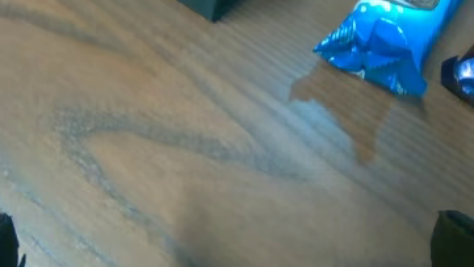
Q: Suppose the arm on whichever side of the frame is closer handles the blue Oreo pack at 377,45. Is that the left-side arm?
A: no
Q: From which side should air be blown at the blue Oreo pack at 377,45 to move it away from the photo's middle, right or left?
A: left
